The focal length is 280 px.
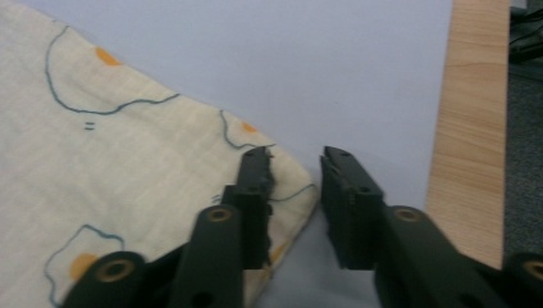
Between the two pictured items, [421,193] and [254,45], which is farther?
[254,45]

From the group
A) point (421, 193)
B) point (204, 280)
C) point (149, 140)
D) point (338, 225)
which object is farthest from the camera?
point (149, 140)

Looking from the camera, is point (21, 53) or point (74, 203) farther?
point (21, 53)

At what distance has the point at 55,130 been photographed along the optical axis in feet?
0.533

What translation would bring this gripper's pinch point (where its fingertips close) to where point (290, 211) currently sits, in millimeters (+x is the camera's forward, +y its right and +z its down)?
(8, -1, 18)

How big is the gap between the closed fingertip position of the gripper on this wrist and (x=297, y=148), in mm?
21

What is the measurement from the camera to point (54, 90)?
0.571 feet

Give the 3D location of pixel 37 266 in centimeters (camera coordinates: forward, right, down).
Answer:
(11.1, -9.4, 4.5)

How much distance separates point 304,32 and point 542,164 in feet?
3.264

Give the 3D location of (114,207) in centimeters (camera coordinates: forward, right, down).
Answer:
(13.0, -7.3, 2.5)

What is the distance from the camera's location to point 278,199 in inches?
4.92

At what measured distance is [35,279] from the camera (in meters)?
0.107

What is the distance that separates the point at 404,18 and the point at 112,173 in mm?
183

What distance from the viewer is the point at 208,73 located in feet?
0.548

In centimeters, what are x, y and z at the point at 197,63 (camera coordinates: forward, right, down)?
(17.0, -4.5, -5.5)

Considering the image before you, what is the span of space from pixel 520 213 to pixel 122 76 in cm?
96.7

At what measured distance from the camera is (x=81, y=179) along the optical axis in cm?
14.1

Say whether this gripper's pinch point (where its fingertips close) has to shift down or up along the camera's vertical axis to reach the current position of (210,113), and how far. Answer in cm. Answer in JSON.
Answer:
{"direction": "up", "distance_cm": 3.0}

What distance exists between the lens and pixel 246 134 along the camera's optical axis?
0.153 m

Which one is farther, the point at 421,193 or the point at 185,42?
the point at 185,42

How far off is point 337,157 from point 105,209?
0.108 metres

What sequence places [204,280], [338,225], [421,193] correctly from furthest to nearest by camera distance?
1. [421,193]
2. [338,225]
3. [204,280]

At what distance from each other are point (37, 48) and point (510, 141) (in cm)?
108.5

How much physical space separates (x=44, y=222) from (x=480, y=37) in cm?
26.2

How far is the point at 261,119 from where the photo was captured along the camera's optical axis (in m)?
0.143

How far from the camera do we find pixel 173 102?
167mm

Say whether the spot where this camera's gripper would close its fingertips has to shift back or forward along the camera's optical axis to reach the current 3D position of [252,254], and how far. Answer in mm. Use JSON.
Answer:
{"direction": "back", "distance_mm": 28}
